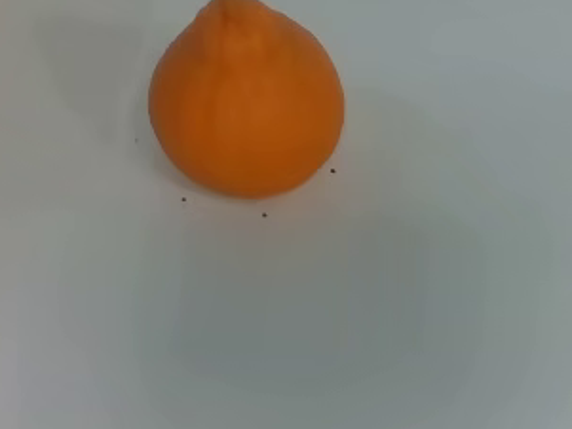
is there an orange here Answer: Yes
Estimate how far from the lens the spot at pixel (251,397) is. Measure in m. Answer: 0.437 metres
